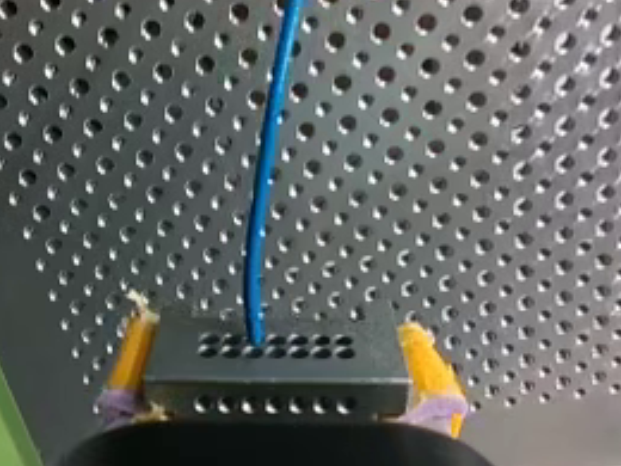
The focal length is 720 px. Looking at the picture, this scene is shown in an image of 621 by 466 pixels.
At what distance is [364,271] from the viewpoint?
385 mm

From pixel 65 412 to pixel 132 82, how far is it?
0.21 metres

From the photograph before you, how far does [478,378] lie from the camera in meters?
0.42

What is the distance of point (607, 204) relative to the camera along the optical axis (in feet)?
1.22

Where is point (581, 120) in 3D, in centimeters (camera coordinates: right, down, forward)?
(12.7, -5.3, 34.9)

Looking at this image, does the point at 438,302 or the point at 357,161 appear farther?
the point at 438,302

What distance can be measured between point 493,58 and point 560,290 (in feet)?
0.45

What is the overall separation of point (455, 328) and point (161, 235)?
0.17 meters

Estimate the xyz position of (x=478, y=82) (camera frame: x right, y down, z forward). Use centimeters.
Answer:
(7.7, -6.9, 33.8)

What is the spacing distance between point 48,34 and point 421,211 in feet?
0.65

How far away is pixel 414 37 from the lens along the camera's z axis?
0.33m

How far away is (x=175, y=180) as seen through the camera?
355 mm

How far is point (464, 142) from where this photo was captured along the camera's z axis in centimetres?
35.2

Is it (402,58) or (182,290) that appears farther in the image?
(182,290)

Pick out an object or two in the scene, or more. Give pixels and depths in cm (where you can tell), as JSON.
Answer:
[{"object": "blue cable", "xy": [268, 135]}, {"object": "black connector block", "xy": [278, 369]}, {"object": "perforated table", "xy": [524, 170], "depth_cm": 36.4}]

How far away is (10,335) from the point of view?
15.65 inches

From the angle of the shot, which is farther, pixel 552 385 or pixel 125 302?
pixel 552 385

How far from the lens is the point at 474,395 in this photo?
1.409 feet
